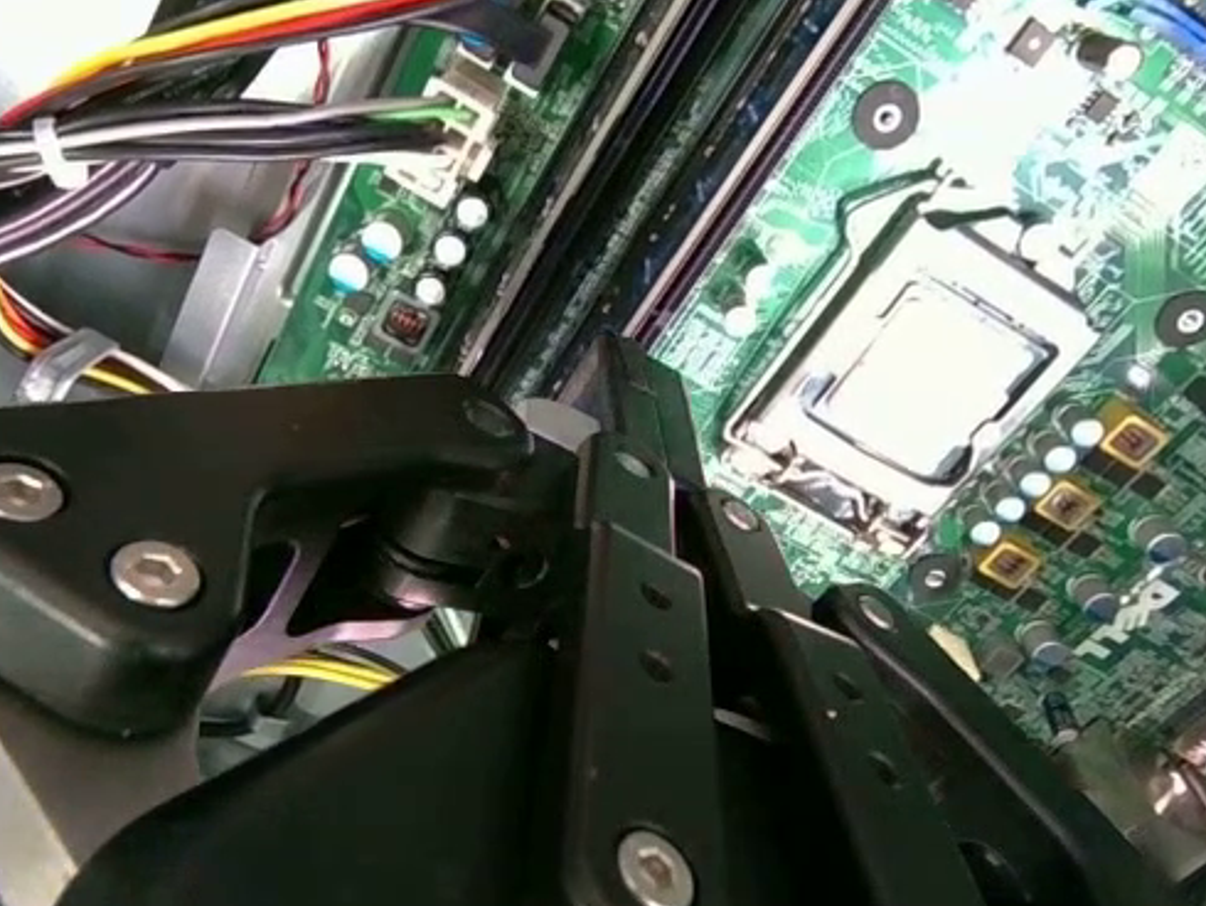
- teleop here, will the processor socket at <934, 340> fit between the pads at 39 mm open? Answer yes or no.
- no
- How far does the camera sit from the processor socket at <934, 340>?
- 19 cm
